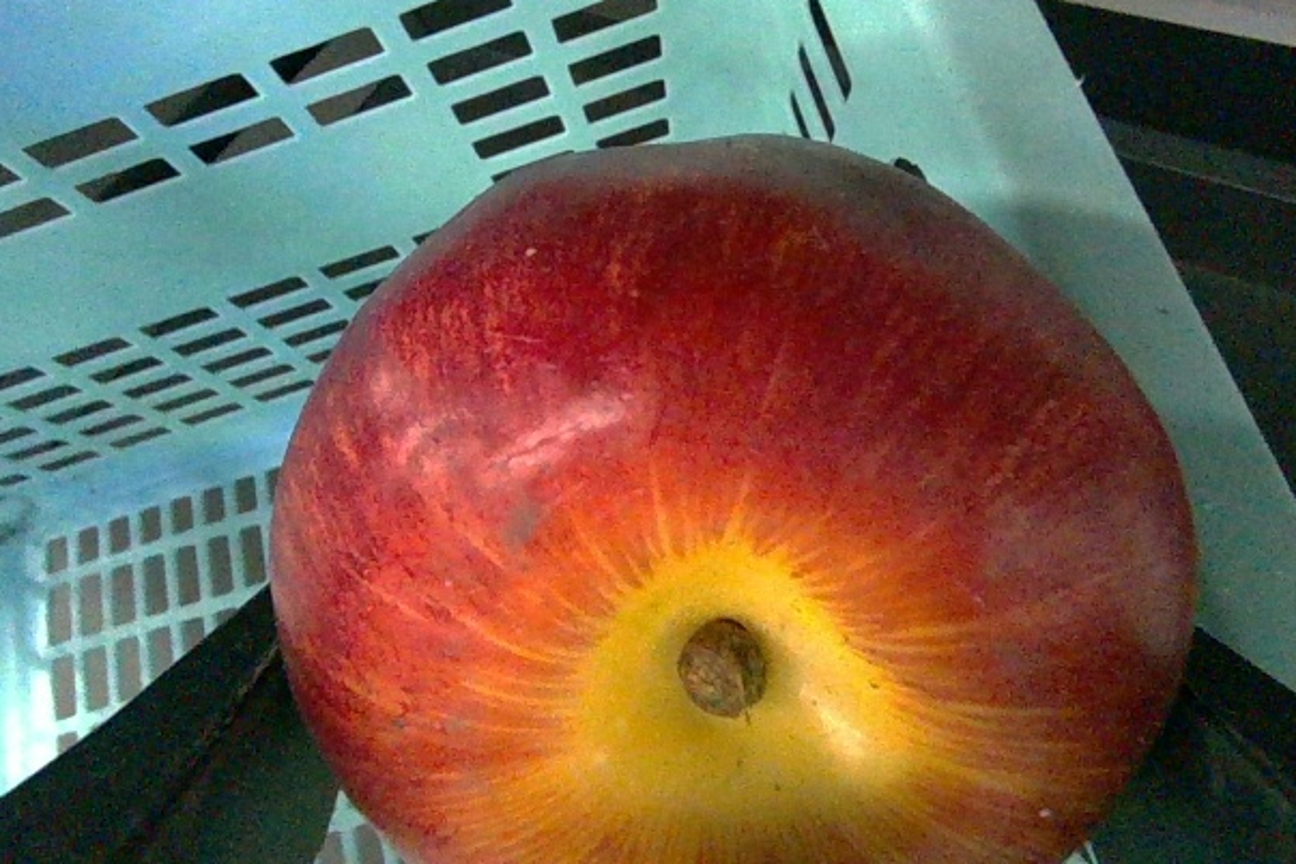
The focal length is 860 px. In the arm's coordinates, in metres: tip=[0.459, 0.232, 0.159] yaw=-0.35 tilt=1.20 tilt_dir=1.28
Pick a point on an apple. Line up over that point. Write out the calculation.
Apple: pixel (733, 521)
Where the gripper would land: (693, 550)
Error right in the picture ≈ 0.005 m
Error up in the picture ≈ -0.015 m, after correcting for the viewing angle (in raw pixels, the point is above the landing spot)
Picture right, in the arm's axes = (cos(yaw), sin(yaw)) = (cos(-0.35), sin(-0.35)) = (0.939, -0.343)
Picture up, in the arm's axes = (-sin(yaw), cos(yaw)) = (0.343, 0.939)
Move = error right × picture right + error up × picture up = 0.005 × (0.939, -0.343) + (-0.015) × (0.343, 0.939) = (0.000, -0.016) m
New position = tip + move = (0.459, 0.232) + (0.000, -0.016) = (0.459, 0.216) m
Distance to move = √(0.000² + (-0.016)²) = 0.016 m
Already lined up (within 0.02 m)? 0.016 < 0.02, so yes
